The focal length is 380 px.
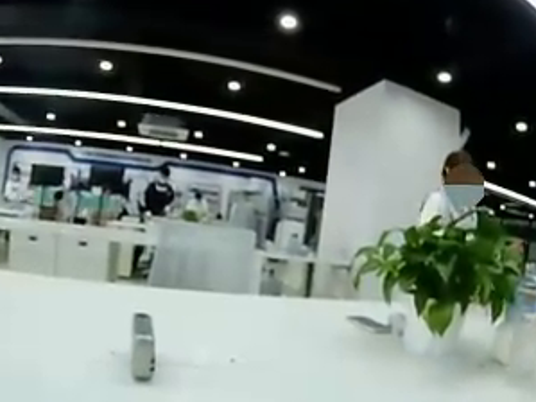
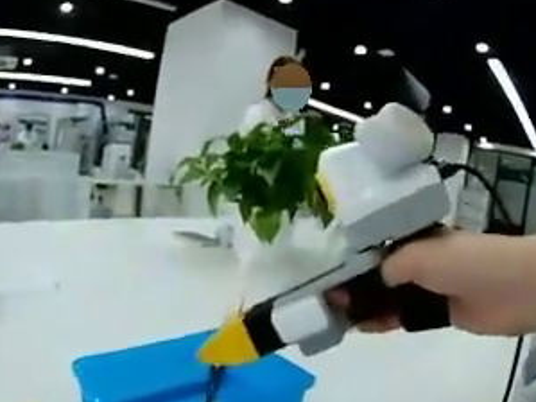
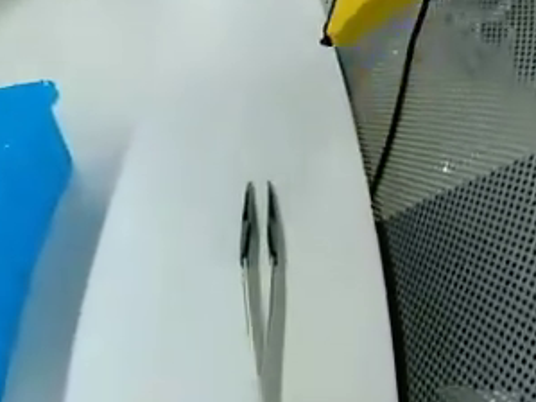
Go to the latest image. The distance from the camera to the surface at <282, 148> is 0.2 m.
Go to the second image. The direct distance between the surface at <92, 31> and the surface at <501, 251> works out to 4.9 m.
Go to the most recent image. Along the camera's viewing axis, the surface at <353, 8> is 0.1 m out.
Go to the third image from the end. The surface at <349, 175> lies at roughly 3.5 m from the camera.
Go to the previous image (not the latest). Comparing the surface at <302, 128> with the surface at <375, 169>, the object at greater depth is the surface at <302, 128>.
